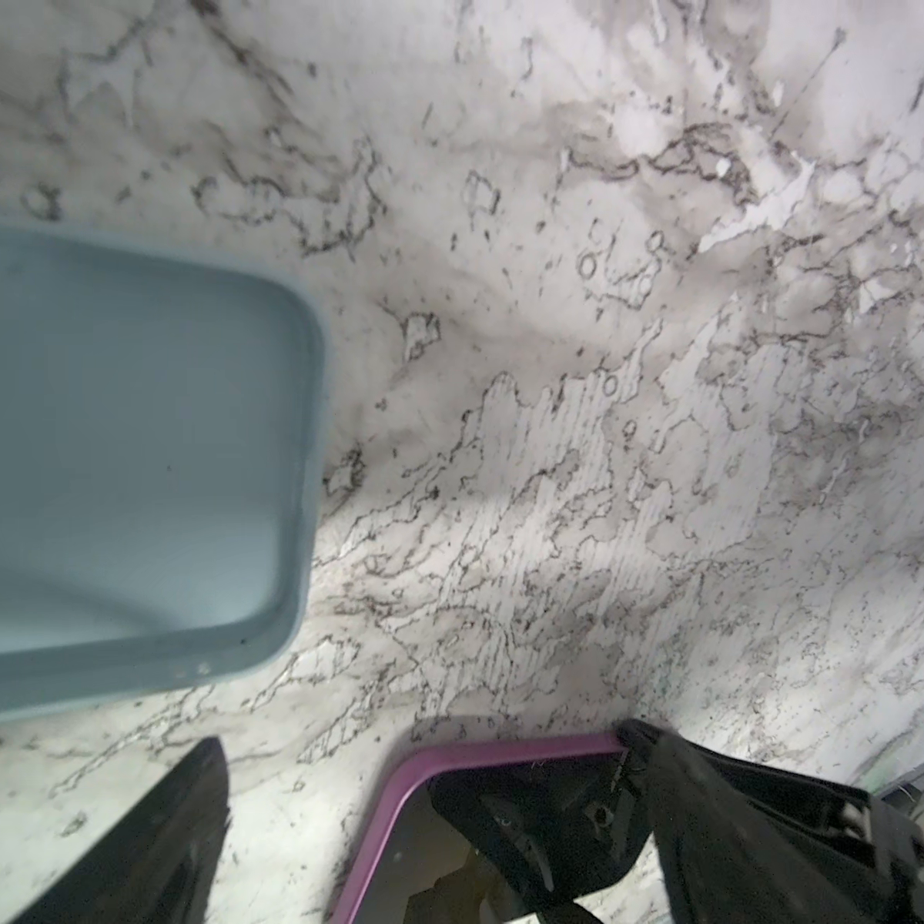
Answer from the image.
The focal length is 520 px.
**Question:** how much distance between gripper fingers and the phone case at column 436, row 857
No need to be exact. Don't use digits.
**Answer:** eighty-two millimetres

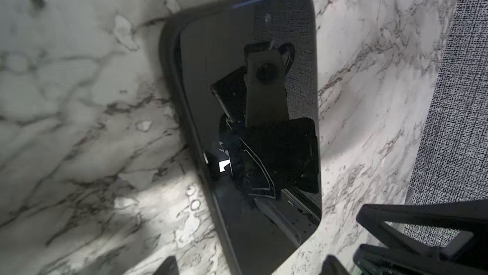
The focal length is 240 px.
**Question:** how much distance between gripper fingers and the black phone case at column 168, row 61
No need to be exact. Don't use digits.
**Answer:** seventy-nine millimetres

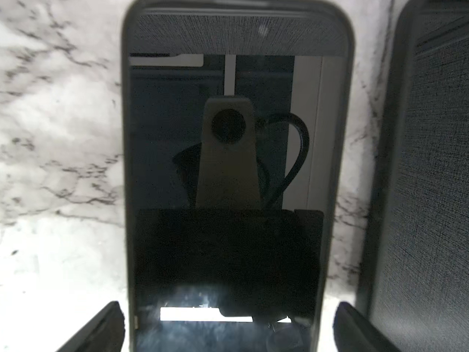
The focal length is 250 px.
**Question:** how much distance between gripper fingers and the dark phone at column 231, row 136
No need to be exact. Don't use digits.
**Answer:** sixty-four millimetres

